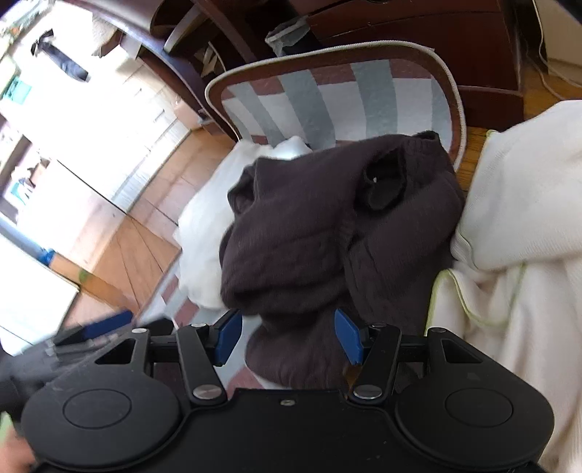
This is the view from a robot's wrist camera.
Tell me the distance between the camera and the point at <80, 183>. 1220 mm
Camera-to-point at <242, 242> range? 296 mm
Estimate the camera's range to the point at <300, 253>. 272 mm
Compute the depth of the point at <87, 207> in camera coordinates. 1290 mm
